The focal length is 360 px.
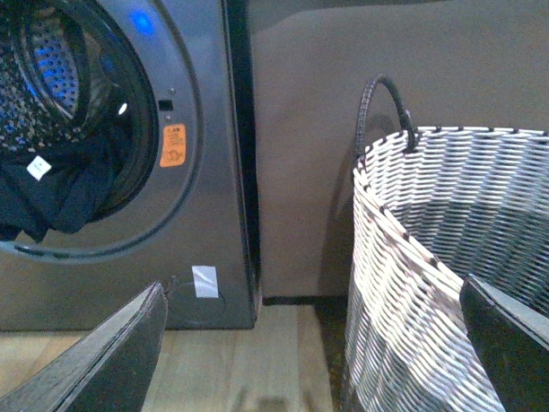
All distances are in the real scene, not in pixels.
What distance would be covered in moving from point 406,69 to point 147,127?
0.32 metres

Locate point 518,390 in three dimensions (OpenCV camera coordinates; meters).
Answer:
(0.055, 0.041, 0.079)

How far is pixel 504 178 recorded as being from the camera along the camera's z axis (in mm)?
466

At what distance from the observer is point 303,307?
0.68 meters

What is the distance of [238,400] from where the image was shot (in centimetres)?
60.3

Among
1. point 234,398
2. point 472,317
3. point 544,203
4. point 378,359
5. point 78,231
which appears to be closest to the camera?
point 472,317

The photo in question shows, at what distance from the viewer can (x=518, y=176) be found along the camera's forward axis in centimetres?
46.3

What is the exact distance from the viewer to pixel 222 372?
64.9 cm

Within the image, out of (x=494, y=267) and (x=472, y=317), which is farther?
(x=494, y=267)

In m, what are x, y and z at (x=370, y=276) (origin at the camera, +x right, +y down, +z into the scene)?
(0.086, 0.063, 0.321)

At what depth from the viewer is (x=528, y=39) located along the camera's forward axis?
39.5 centimetres

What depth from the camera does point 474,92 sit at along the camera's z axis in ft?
1.40

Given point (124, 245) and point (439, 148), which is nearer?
point (439, 148)

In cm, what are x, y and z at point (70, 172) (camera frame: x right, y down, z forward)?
(-29.0, -4.7, 50.6)

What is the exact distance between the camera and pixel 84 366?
0.07 meters

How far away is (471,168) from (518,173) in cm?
6.6

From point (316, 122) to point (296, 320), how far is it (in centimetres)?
41.4

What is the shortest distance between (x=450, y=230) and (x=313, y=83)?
0.29 meters

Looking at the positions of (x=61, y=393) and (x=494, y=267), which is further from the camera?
(x=494, y=267)

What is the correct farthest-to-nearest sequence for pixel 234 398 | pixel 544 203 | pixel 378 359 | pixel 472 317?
pixel 234 398
pixel 544 203
pixel 378 359
pixel 472 317

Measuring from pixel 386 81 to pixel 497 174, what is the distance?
0.20 metres

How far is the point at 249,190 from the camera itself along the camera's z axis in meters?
0.52

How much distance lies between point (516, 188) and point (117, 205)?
55.2cm
